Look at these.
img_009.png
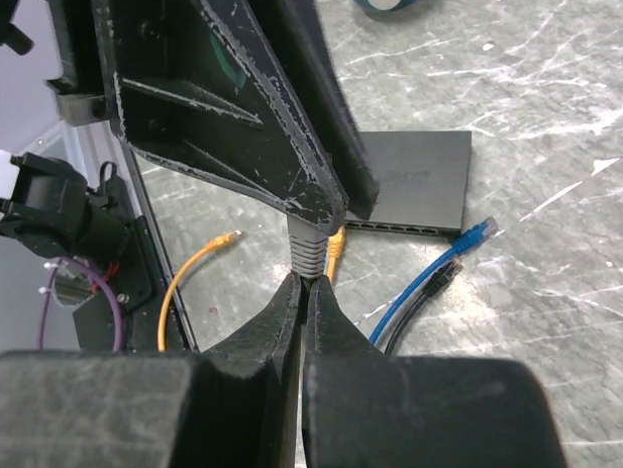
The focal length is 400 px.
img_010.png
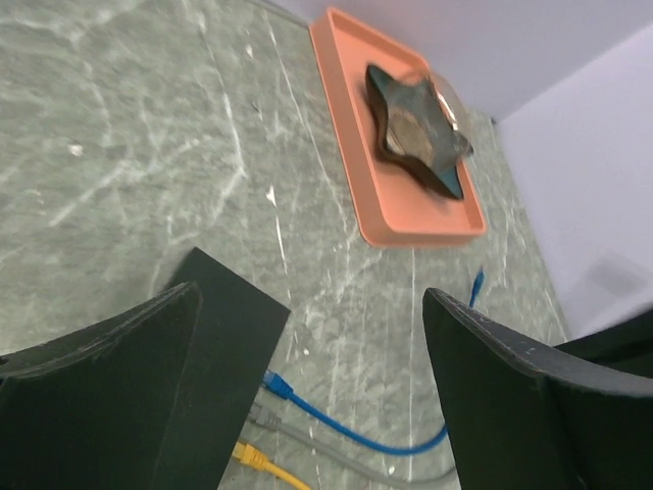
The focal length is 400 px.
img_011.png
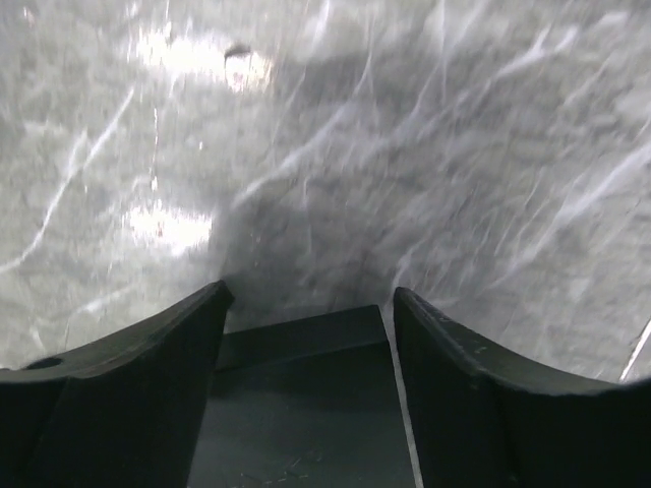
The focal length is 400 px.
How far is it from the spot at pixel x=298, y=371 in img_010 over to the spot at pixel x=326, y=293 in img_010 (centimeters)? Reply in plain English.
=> The Euclidean distance from the spot at pixel x=298, y=371 in img_010 to the spot at pixel x=326, y=293 in img_010 measures 8.8 cm.
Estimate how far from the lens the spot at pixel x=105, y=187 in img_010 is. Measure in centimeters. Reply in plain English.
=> In camera coordinates, the spot at pixel x=105, y=187 in img_010 has a depth of 31.6 cm.
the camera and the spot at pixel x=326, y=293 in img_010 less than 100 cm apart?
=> Yep.
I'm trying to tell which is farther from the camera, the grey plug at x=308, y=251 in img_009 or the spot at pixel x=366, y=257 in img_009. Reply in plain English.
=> Measured from the camera, the farther of the grey plug at x=308, y=251 in img_009 and the spot at pixel x=366, y=257 in img_009 is the spot at pixel x=366, y=257 in img_009.
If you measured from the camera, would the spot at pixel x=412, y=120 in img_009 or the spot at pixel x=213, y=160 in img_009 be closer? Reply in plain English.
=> Between the spot at pixel x=412, y=120 in img_009 and the spot at pixel x=213, y=160 in img_009, the one more in the foreground is the spot at pixel x=213, y=160 in img_009.
